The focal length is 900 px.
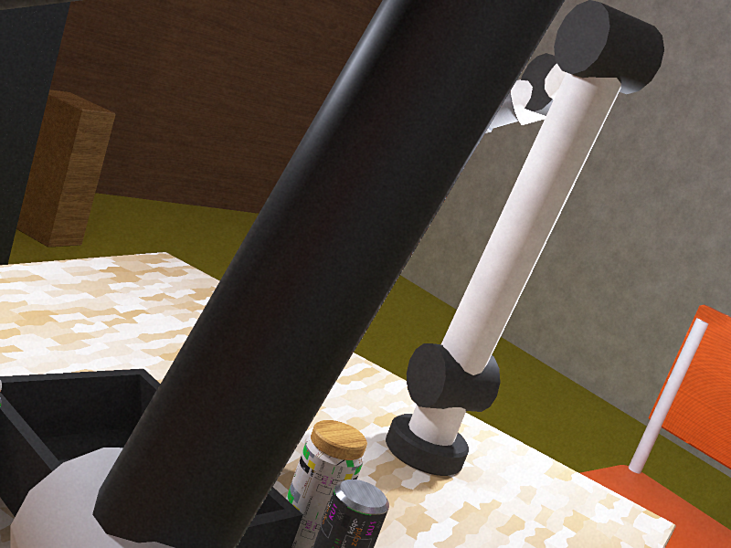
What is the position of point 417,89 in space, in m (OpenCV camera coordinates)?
(0.026, -0.092, 0.448)

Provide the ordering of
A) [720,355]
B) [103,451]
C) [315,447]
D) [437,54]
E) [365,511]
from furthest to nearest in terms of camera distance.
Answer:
[720,355] > [315,447] > [365,511] > [103,451] > [437,54]

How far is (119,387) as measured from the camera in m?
1.026

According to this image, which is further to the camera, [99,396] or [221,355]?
[99,396]

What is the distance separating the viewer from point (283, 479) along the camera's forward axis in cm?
107.3

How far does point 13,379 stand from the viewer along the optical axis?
931mm

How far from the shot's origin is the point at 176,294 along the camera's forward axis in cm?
154.8

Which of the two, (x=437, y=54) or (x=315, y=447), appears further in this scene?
(x=315, y=447)

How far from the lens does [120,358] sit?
48.73 inches

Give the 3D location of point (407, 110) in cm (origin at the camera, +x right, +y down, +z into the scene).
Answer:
(2.1, -8.2, 45.0)

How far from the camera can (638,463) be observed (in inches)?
76.27

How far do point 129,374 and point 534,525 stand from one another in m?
0.554

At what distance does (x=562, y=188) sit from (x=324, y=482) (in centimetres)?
47.3

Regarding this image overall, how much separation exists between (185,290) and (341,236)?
1165mm

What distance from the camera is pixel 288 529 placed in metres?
0.862

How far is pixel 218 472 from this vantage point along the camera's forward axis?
470mm

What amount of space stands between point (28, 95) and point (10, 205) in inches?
11.05
